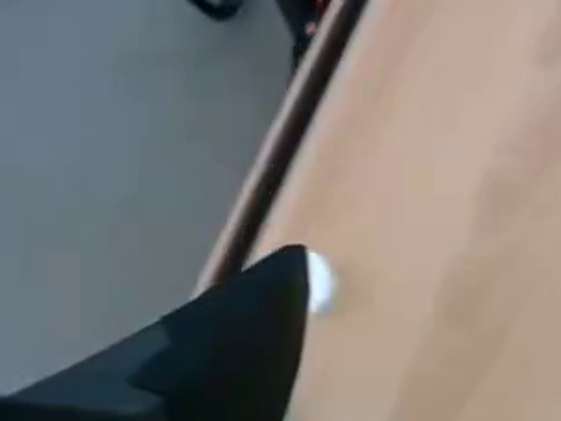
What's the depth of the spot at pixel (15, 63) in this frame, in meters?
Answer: about 1.436 meters
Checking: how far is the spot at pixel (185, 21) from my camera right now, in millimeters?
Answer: about 1362 millimeters
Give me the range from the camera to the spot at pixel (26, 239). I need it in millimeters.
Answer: about 1357 millimeters
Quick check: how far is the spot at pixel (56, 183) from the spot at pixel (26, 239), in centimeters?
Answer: about 12.5 centimeters
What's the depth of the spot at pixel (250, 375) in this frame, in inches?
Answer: about 3.3 inches
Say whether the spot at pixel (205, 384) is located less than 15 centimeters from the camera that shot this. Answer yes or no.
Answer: yes
